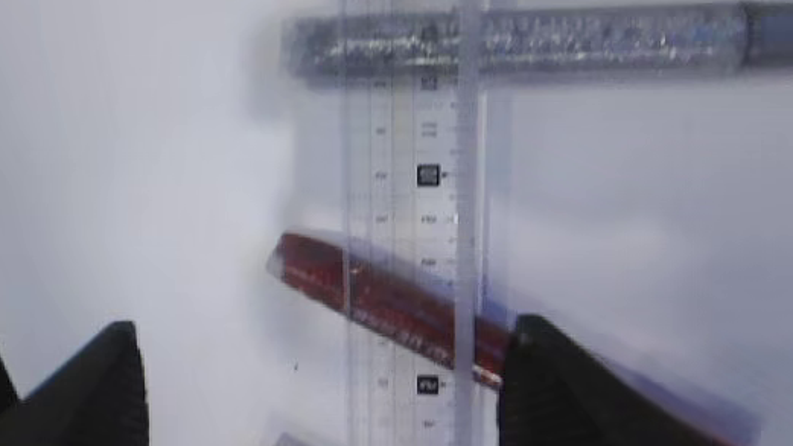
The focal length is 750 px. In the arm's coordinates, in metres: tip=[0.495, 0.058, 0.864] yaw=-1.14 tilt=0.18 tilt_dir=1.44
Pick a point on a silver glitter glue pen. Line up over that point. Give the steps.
Silver glitter glue pen: at (716, 37)
Spot straight below the gripper: (353, 200)
Gap right in the picture ≈ 0.075 m
Gap up in the picture ≈ 0.041 m
Picture right, in the arm's axes = (cos(yaw), sin(yaw)) = (cos(-1.14), sin(-1.14)) = (0.418, -0.909)
Picture up, in the arm's axes = (-sin(yaw), cos(yaw)) = (0.909, 0.418)
Move = gap right × picture right + gap up × picture up = 0.075 × (0.418, -0.909) + 0.041 × (0.909, 0.418) = (0.069, -0.051) m
Goal = tip + move = (0.495, 0.058) + (0.069, -0.051) = (0.564, 0.007) m
Length of the move = √(0.069² + (-0.051)²) = 0.086 m
Already lined up (within 0.02 m)? 0.086 ≥ 0.02, so no
